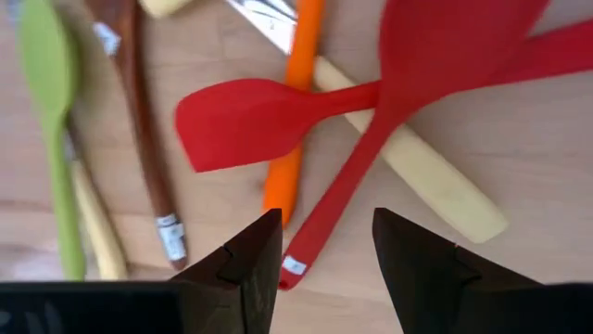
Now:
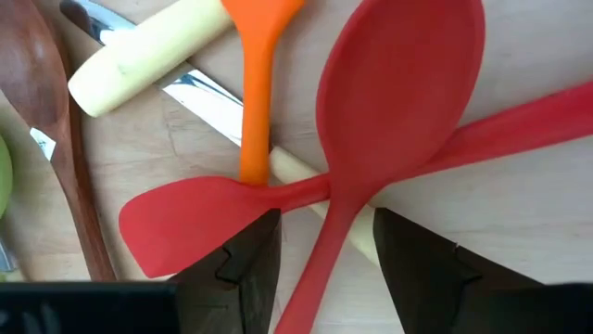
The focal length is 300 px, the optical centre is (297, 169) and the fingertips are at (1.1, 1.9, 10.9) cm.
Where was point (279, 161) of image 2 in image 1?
[321, 70]
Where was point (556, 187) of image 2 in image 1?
out of view
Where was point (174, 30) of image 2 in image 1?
out of view
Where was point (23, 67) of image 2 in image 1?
out of view
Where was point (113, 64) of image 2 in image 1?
out of view
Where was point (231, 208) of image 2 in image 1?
[276, 110]
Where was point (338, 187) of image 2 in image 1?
[385, 97]
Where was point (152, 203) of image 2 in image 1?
[204, 102]
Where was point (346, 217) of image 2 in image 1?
[386, 129]
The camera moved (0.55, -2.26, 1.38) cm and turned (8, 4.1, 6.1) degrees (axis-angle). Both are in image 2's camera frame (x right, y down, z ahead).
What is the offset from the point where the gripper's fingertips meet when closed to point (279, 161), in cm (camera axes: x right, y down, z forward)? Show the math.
Match in image 1: (321, 70)
Lens distortion: small
With the camera's turn undone = (321, 70) rotated by (-8, -4.1, -6.1) degrees = (291, 114)
Shift in y = 114 - 161 = -47 px
Pixels from centre = 114 - 169 = -55 px
Depth = (focal length * move down - pixels from centre * move ahead) / shift = (300 * (-2.26) - (-55) * 1.38) / (-47) = (-678 - (-75.9)) / (-47) = -602.1 / (-47) = 12.8 cm
Right of the camera = (x - centre x) * depth / focal length = (279 - 297) * 12.8 / 300 = -0.8 cm
Down from the camera = (y - centre y) * depth / focal length = (161 - 169) * 12.8 / 300 = -0.3 cm
From the fingertips = (right, down, depth) - fingertips = (-0.8, -0.3, 12.8) - (1.1, 1.9, 10.9) = (-1.9, -2.2, 1.9) cm
If I closed now, would that point be between the fingertips? no
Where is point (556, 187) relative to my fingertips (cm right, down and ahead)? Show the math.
Match in image 1: out of view, so can't triangulate
Estimated depth: about 11.4 cm
Right of the camera: about 10.0 cm
Down from the camera: about 0.7 cm
From the fingertips = (right, down, depth) - fingertips = (10.0, 0.7, 11.4) - (1.1, 1.9, 10.9) = (8.9, -1.2, 0.5) cm
If I closed now, would that point be between the fingertips? no
